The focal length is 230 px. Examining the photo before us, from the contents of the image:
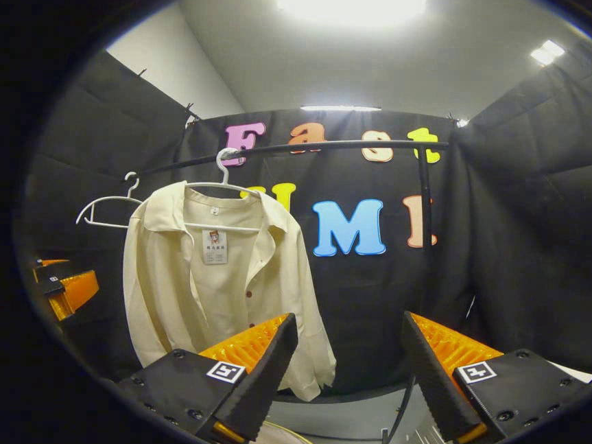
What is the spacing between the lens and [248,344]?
4.09 inches

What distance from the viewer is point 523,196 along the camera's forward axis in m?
0.474

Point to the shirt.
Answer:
(212, 279)

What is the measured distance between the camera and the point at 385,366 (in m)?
0.906

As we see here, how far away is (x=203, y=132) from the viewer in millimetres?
1297

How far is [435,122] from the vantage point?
3.386 ft

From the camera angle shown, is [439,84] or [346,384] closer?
[346,384]

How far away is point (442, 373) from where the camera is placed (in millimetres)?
53

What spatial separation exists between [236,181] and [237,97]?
7.540 ft

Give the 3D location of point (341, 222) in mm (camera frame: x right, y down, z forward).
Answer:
(212, 4, 1000)

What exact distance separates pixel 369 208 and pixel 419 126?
69.4cm

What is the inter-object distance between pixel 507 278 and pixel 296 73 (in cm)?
287.4

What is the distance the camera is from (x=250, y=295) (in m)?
0.448

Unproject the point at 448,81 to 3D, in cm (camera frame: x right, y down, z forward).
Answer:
(160.7, -192.1, 158.6)

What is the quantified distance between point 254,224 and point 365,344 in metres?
0.882

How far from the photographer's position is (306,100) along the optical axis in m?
2.562

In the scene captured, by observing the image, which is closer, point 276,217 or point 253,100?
point 276,217
